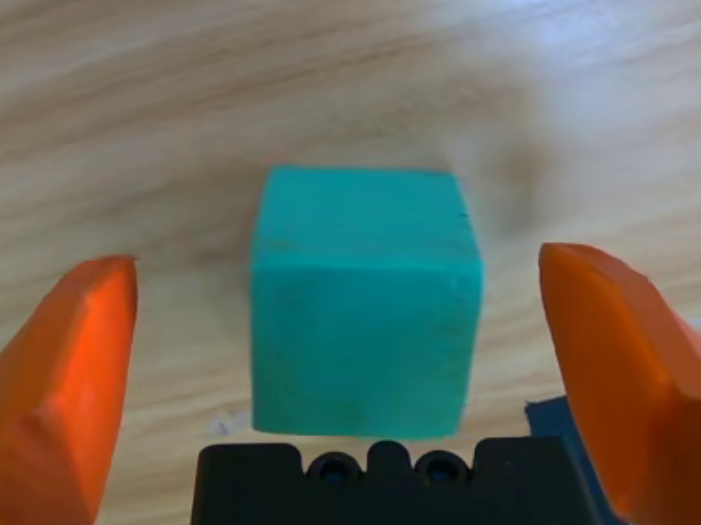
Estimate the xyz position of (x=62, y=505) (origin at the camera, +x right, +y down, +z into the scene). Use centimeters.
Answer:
(-3.9, 3.3, 9.6)

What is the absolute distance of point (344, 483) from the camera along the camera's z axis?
0.076 metres

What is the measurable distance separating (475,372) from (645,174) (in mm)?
63

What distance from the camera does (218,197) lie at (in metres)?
0.159

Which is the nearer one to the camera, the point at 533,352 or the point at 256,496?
the point at 256,496

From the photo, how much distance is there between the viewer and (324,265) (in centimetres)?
12.2

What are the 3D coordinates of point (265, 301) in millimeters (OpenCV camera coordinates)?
(-15, 7, 125)

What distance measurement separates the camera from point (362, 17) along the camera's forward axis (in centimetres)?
13.9

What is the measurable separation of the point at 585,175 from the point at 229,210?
0.078 m

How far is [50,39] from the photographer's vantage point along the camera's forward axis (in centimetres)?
13.9

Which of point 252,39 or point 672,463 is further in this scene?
point 252,39

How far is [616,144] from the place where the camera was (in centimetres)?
15.4

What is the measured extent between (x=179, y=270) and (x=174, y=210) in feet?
0.053

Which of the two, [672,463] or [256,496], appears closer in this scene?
[256,496]

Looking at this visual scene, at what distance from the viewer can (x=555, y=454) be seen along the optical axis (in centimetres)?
8.0

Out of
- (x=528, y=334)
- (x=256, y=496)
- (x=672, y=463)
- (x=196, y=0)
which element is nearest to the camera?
(x=256, y=496)

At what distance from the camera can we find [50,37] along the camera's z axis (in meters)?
0.139

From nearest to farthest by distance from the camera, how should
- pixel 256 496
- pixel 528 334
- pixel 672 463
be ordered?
1. pixel 256 496
2. pixel 672 463
3. pixel 528 334

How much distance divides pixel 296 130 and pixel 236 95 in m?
0.015

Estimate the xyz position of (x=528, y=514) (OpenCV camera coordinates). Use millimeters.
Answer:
(17, 25, 73)

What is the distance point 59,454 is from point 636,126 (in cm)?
12.6

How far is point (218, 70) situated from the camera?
0.471 ft

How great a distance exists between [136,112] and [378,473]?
0.326 ft
